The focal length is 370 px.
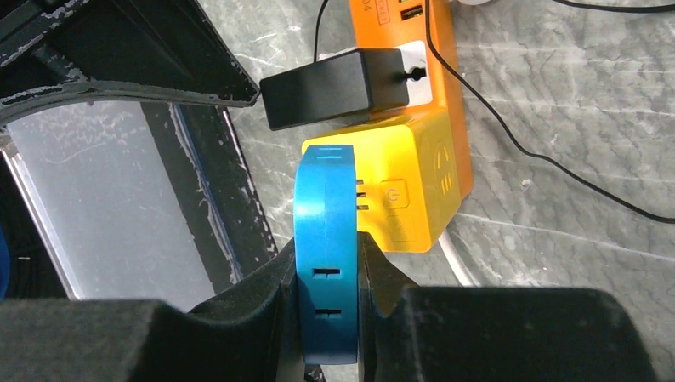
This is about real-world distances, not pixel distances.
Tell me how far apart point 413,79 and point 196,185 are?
261 mm

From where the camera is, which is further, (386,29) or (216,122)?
(216,122)

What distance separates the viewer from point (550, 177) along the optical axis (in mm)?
210

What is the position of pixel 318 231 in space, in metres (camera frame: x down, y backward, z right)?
(0.010, -0.095, -0.005)

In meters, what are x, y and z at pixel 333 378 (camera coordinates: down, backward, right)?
(0.184, -0.360, -0.004)

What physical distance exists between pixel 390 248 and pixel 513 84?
0.120 metres

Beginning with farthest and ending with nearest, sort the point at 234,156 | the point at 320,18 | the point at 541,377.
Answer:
the point at 234,156, the point at 320,18, the point at 541,377

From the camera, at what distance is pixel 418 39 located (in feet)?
0.651

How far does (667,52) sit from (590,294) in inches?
8.02

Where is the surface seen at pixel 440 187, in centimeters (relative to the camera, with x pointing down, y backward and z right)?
(-0.2, -17.6, 5.0)

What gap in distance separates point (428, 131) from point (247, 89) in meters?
0.101

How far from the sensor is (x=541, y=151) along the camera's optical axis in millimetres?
208

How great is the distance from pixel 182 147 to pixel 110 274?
308mm

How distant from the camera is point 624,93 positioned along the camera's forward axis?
181 mm

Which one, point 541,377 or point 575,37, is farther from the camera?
point 575,37

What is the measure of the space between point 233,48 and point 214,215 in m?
0.165

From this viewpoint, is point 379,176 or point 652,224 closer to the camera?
point 379,176

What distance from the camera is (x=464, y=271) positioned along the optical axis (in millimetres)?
242

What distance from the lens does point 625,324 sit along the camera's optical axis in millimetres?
31

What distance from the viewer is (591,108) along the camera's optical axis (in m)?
0.190

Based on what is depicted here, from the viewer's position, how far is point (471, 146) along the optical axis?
0.229 m

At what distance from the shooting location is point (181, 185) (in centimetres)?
39.6

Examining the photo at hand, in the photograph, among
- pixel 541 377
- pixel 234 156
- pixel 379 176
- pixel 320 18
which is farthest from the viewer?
pixel 234 156
